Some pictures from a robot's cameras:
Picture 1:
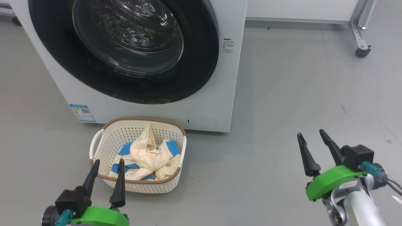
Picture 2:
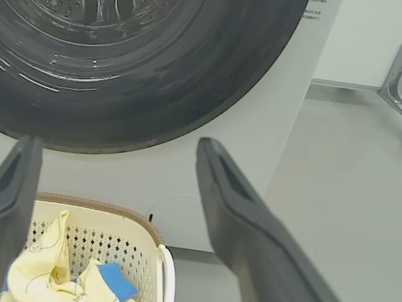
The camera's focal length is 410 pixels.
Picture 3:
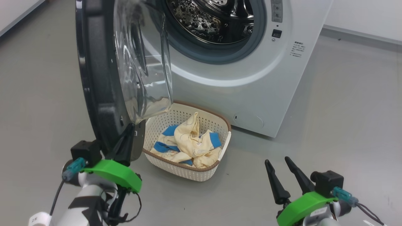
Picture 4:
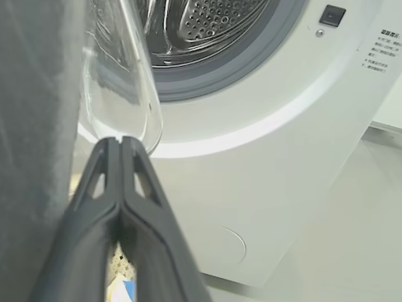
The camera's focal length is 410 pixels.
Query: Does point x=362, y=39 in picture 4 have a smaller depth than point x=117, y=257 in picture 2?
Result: yes
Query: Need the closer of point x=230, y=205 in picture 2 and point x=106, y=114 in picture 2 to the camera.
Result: point x=230, y=205 in picture 2
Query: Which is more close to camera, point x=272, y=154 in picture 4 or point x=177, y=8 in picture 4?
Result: point x=272, y=154 in picture 4
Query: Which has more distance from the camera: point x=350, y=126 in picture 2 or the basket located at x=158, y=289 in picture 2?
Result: point x=350, y=126 in picture 2
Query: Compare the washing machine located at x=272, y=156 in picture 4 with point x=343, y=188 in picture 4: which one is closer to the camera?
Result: washing machine located at x=272, y=156 in picture 4
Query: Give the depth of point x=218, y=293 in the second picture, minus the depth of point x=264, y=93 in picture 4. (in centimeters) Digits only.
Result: 15.5
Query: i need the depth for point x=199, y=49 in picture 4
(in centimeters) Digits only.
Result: 52.2
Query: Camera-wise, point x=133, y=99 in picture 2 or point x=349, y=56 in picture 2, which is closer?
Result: point x=133, y=99 in picture 2
